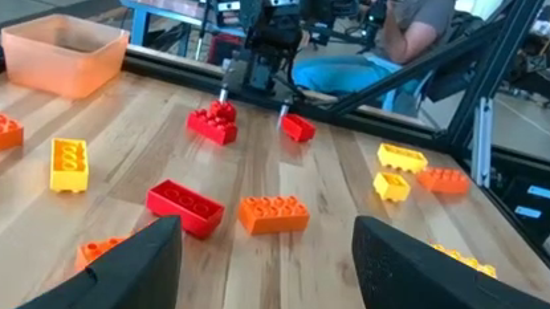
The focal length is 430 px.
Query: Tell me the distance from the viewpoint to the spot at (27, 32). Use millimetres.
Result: About 587 mm.
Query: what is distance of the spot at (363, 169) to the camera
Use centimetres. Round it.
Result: I'd say 62 cm.
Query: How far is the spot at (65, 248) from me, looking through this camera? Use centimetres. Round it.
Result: Somewhere near 31 cm.
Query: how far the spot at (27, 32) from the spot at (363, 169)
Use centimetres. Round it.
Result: The distance is about 52 cm.
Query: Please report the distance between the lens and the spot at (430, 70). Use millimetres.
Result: That's 729 mm.
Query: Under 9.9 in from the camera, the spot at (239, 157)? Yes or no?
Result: No.
